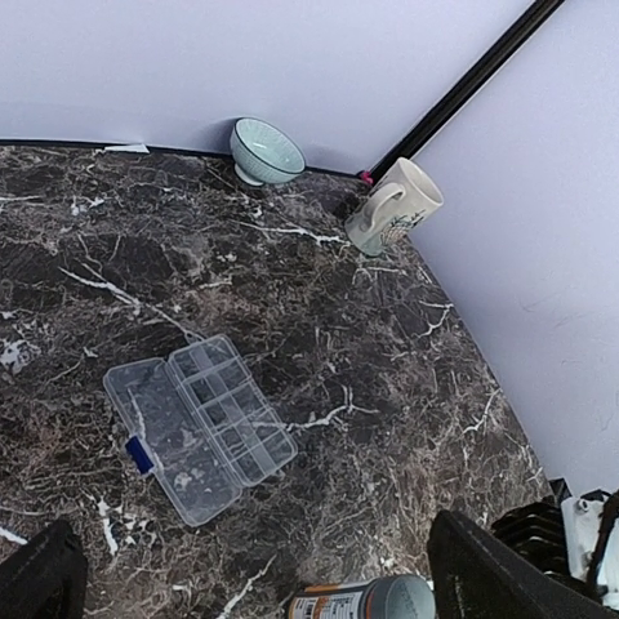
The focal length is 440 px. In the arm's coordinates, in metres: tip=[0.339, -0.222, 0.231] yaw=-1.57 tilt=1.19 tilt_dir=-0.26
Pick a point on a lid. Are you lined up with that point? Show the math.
Lid: at (196, 480)
Where the gripper would land if lowered straight down: (79, 580)
Error right in the image ≈ 0.080 m
Error up in the image ≈ 0.090 m
Image right, in the arm's axes = (cos(yaw), sin(yaw)) = (cos(-1.57), sin(-1.57)) = (0.001, -1.000)
Image up, in the arm's axes = (-sin(yaw), cos(yaw)) = (1.000, 0.001)
Move = error right * image right + error up * image up = 0.080 * (0.001, -1.000) + 0.090 * (1.000, 0.001) = (0.090, -0.080) m
Target = tip + move = (0.339, -0.222) + (0.090, -0.080) = (0.429, -0.302) m
Distance to move = sqrt(0.090^2 + (-0.080)^2) = 0.120 m
Lined up (within 0.02 m)? 0.120 >= 0.02, so no
